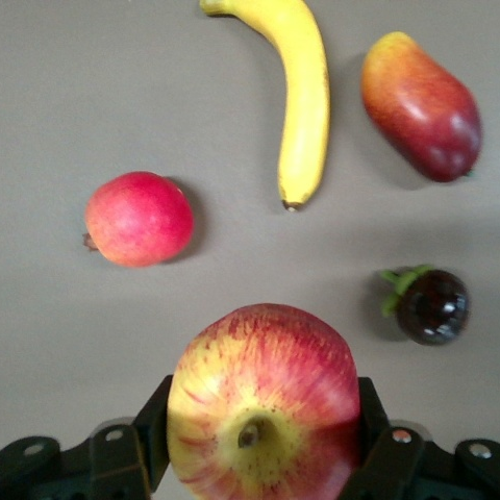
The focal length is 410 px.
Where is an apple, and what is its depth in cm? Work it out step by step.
Position in the image: (263, 403)
Edge pixels: (168, 401), (358, 401)
Size in pixels = 358 − 168 = 190 px
Real size ≈ 6.1 cm
Depth = focal length × real size ÷ size in pixels = 410 × 6.1 ÷ 190 = 13.2 cm
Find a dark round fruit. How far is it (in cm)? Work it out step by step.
Position in the image: (433, 306)
Edge pixels: (408, 335), (461, 282)
Size in pixels = √((461 − 408)² + (335 − 282)²) = 75 px
Real size ≈ 5.8 cm
Depth = focal length × real size ÷ size in pixels = 410 × 5.8 ÷ 75 = 31.7 cm
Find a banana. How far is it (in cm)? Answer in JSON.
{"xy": [285, 21], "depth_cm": 30.6}
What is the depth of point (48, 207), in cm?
36.2
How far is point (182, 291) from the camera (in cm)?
36.4
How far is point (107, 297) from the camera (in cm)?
36.8
